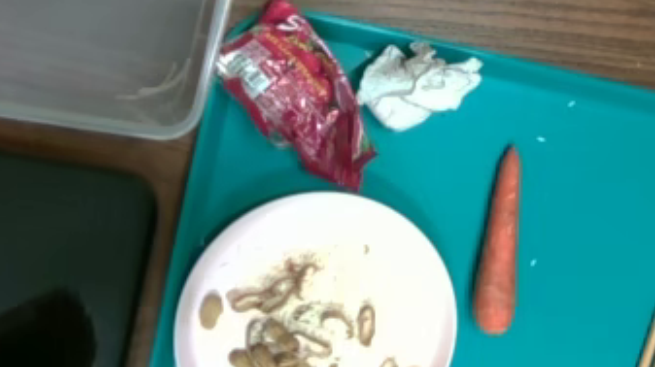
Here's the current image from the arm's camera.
Input: Would a finger opening of 10 centimetres be wide enough for the red wrapper?
a) Yes
b) No
Output: a
Input: So if the plate at pixel (337, 230) were to go to where the red wrapper at pixel (280, 70) is, what's that move in the camera's left/right, up/down and forward/back?
a) left by 3.4 centimetres, up by 10.7 centimetres and back by 2.3 centimetres
b) left by 3.4 centimetres, down by 10.7 centimetres and back by 2.3 centimetres
c) right by 3.4 centimetres, down by 10.7 centimetres and back by 2.3 centimetres
d) right by 3.4 centimetres, up by 10.7 centimetres and back by 2.3 centimetres
Output: a
